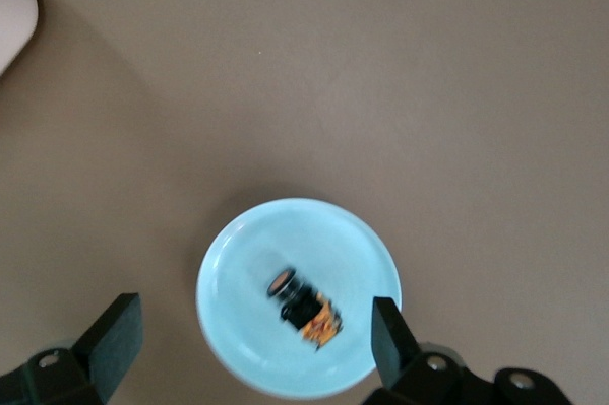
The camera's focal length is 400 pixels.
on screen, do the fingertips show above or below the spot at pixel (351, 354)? Above.
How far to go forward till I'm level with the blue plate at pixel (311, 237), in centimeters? 18.8 centimeters.
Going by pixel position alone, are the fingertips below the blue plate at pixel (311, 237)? Yes.
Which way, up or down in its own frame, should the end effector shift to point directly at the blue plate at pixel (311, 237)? Down.
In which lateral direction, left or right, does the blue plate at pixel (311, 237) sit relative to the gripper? Right.
